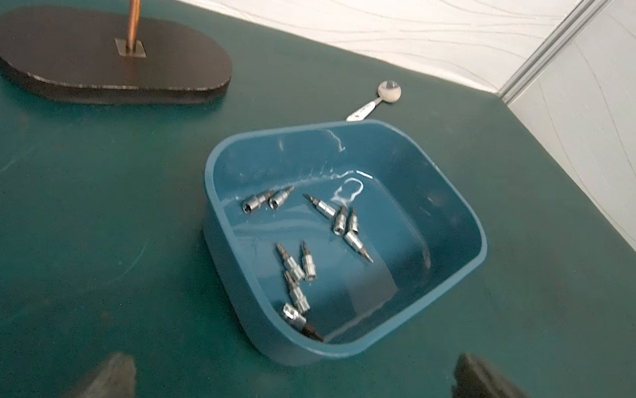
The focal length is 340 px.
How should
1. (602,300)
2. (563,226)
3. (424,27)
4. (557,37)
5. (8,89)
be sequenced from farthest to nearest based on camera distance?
(557,37) → (424,27) → (563,226) → (602,300) → (8,89)

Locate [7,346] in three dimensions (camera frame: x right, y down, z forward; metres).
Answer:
(-0.164, 0.072, 0.168)

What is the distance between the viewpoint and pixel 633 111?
2.125ft

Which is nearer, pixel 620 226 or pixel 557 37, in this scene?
pixel 620 226

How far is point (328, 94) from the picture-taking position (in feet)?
1.51

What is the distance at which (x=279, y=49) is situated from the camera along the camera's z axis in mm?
475

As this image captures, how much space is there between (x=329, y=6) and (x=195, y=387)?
536mm

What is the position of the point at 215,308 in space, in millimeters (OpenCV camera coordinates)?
(-71, 70, 228)

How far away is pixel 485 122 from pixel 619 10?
32.7cm

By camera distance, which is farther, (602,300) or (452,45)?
(452,45)

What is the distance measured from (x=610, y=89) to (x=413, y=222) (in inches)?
23.68

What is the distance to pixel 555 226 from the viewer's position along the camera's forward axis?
52.9cm

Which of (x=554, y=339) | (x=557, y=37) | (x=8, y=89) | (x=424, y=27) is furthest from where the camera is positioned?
(x=557, y=37)

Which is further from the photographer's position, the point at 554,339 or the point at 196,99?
the point at 554,339

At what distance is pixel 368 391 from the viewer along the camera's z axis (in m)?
0.25

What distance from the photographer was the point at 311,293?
268mm

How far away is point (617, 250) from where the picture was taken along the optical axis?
575 millimetres

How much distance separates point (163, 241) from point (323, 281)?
128mm

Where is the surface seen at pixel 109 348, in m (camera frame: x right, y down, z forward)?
(-0.121, 0.081, 0.188)

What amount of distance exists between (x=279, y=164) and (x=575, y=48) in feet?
2.53

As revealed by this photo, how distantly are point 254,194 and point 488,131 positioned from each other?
515mm

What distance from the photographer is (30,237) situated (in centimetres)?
20.0

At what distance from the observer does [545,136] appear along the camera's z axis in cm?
78.2
